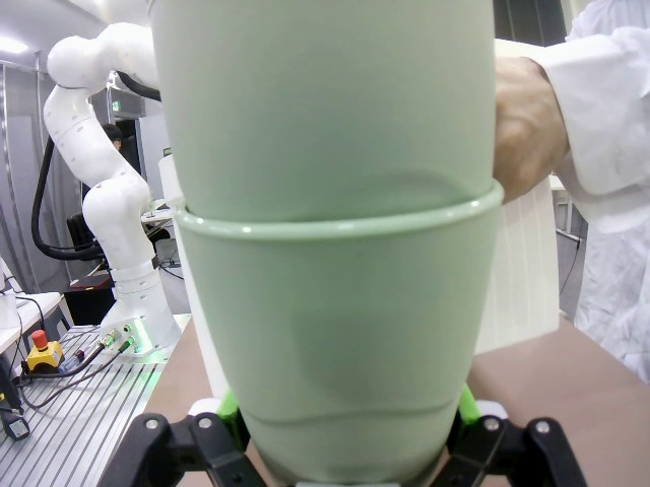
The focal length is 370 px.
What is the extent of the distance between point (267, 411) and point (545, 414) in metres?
0.357

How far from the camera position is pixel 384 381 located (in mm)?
73

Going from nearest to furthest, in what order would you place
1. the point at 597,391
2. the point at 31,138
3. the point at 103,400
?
the point at 597,391
the point at 103,400
the point at 31,138

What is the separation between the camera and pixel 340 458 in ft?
0.276

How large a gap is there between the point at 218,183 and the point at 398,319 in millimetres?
41

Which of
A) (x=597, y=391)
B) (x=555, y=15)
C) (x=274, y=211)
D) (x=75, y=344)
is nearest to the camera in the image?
(x=274, y=211)

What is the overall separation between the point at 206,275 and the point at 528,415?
37.6 centimetres

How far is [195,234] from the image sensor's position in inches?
2.67

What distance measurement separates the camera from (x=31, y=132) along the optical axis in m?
2.875

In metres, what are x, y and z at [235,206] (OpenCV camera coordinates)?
(-0.016, -0.009, 0.063)

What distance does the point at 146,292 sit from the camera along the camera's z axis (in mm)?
750

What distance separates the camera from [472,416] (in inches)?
3.84

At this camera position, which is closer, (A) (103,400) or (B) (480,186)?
(B) (480,186)

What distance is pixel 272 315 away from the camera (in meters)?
0.068

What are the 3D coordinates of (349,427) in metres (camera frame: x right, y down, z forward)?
(0.006, 0.040, 0.079)

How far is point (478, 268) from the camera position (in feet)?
0.233

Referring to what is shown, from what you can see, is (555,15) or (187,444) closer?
(187,444)

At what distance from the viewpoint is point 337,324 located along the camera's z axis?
67 mm

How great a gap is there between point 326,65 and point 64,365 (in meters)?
0.928

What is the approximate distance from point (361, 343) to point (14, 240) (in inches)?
162.14

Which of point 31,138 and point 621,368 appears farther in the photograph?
point 31,138

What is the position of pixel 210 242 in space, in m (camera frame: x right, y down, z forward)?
(-0.021, -0.003, 0.066)

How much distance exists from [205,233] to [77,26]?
4281 mm
